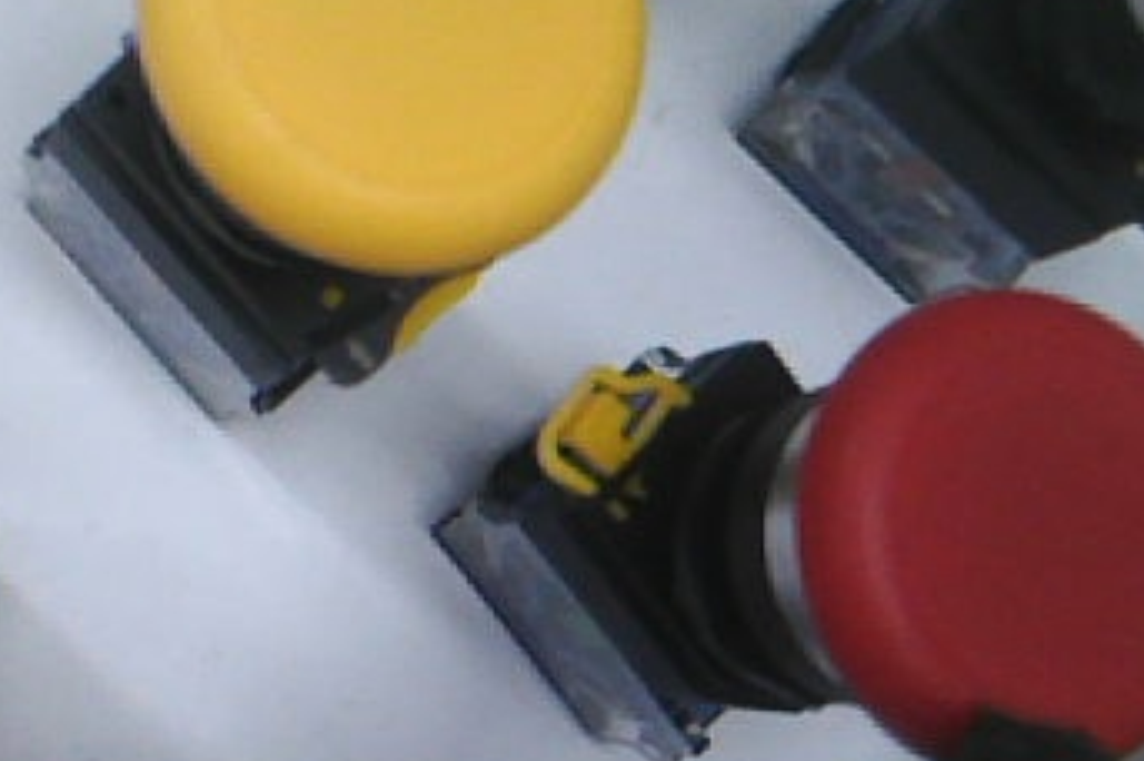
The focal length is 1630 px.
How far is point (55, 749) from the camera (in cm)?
17.7
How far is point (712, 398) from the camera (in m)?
0.161
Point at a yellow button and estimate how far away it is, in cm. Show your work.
Pixel: (391, 18)
Edge pixels: (141, 13), (642, 13)
Apparent span = 642 - 141 = 501 px
Real span: about 3.7 cm
Distance from the camera = focal length * real span / apparent span = 1630 * 3.7 / 501 = 12.0 cm
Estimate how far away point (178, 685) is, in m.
0.181
